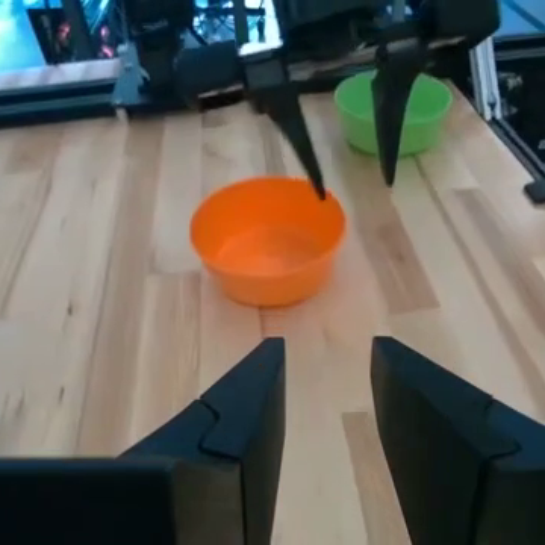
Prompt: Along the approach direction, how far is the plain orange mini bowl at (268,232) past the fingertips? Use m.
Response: 0.319 m

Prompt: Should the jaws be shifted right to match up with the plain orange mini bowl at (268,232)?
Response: Nope

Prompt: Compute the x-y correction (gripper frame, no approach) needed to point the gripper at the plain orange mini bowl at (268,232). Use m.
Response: 0.027 m left; 0.054 m down

